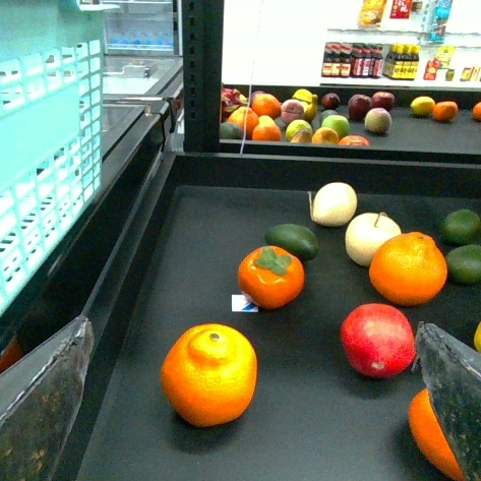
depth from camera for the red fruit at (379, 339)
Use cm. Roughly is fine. About 45 cm from the camera.
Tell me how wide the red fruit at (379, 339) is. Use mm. Somewhere near 81 mm.
